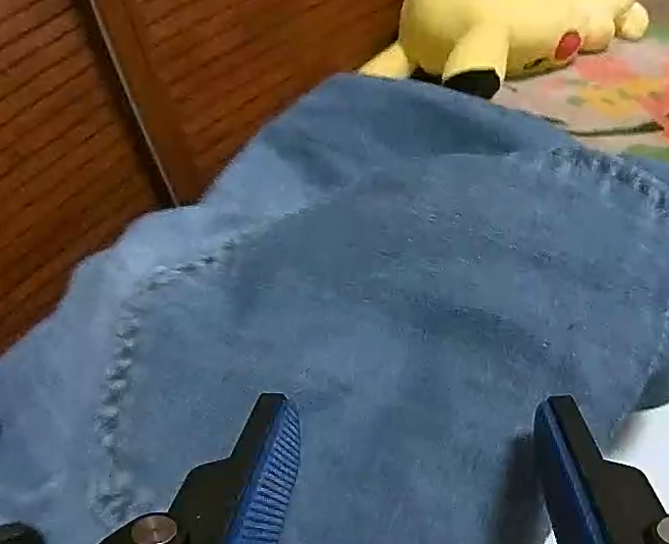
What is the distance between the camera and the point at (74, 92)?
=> Around 47.1 cm.
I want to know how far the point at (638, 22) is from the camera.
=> About 59.5 cm from the camera.
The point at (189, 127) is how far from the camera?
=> About 54.8 cm.
